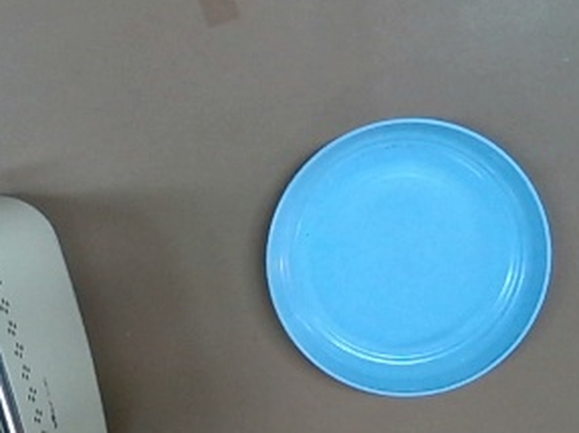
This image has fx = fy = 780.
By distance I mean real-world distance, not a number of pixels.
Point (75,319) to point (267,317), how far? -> About 14.0 cm
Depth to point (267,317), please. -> About 58.2 cm
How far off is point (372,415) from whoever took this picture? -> About 59.4 cm
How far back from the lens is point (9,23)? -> About 54.9 cm
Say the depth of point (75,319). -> About 54.2 cm
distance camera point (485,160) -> About 55.7 cm
